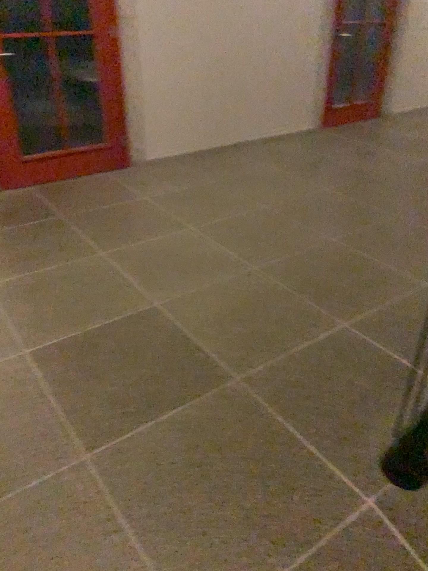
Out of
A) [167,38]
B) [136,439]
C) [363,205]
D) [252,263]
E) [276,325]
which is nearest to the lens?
[136,439]

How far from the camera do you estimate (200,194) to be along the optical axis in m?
3.83

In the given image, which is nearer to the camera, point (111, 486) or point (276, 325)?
point (111, 486)

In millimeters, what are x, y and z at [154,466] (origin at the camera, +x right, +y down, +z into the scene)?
(-202, 638, 1618)

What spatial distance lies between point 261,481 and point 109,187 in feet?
9.65

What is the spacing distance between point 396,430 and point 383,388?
0.69 feet

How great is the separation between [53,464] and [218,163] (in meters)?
3.41

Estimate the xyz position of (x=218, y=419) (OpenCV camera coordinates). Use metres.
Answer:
(0.02, 0.53, 1.81)

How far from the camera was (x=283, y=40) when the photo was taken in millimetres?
4855

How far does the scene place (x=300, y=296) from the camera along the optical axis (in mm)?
2541

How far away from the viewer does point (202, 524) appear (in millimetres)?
1440

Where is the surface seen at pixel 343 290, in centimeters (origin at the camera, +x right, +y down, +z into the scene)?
(71, 6, 260)

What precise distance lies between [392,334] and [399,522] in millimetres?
981

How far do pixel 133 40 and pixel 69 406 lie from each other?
3.19 m

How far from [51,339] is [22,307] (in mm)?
334

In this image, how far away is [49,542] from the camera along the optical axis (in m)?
1.39

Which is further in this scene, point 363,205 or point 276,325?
point 363,205

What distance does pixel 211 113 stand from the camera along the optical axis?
4609 millimetres

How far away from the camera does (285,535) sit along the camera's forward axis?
4.64ft

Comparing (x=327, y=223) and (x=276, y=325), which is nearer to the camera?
(x=276, y=325)

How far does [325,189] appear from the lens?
3.95 meters

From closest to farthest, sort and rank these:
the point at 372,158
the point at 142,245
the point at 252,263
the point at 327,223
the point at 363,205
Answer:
the point at 252,263, the point at 142,245, the point at 327,223, the point at 363,205, the point at 372,158

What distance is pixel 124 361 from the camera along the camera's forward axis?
2.09 metres
